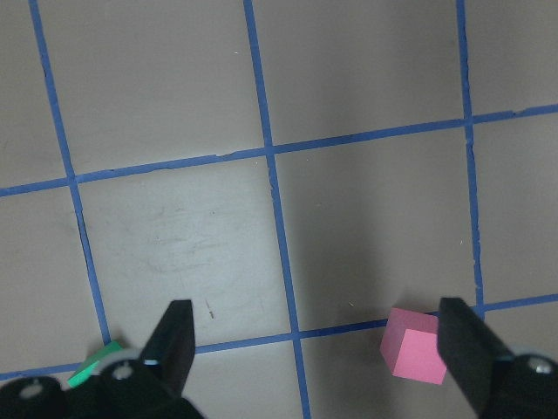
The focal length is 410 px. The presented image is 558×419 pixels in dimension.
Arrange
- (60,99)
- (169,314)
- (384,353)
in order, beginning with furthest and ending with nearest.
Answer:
1. (384,353)
2. (60,99)
3. (169,314)

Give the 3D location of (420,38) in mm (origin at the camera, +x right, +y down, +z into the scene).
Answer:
(154, -193, 465)

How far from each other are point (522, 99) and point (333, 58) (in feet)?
0.751

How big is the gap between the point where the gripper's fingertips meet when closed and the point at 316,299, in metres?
0.363

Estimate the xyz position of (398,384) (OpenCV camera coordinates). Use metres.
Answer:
(0.147, 0.231, 0.534)

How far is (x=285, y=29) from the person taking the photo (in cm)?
46.0

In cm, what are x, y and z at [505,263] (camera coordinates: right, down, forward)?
(27.5, 6.9, 51.1)

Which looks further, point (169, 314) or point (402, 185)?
point (402, 185)

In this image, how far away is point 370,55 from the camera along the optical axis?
0.467m

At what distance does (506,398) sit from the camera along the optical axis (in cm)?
8.2

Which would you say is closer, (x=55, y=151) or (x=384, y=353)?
(x=55, y=151)

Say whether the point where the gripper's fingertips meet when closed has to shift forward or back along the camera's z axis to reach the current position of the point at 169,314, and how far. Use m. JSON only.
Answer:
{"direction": "back", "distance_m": 0.028}

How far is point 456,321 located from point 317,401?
0.462 m

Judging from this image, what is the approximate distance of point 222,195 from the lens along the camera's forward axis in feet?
1.604

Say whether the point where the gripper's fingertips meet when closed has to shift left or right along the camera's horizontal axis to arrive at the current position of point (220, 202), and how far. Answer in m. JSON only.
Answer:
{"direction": "left", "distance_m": 0.091}

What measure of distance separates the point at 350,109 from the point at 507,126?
0.622 ft

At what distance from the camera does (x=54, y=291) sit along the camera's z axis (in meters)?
0.503

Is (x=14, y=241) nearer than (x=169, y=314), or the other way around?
(x=169, y=314)

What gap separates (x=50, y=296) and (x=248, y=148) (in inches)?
12.09

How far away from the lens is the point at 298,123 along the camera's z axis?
47.7cm

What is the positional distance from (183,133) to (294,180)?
14.0 cm

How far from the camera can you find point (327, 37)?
1.516 feet

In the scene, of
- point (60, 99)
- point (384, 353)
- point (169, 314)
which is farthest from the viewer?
point (384, 353)

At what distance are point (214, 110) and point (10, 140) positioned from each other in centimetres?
24.1

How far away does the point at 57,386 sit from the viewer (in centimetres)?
9.7

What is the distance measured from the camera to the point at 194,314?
512 millimetres

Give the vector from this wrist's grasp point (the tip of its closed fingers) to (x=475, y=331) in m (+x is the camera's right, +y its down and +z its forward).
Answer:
(0.043, -0.003, -0.042)
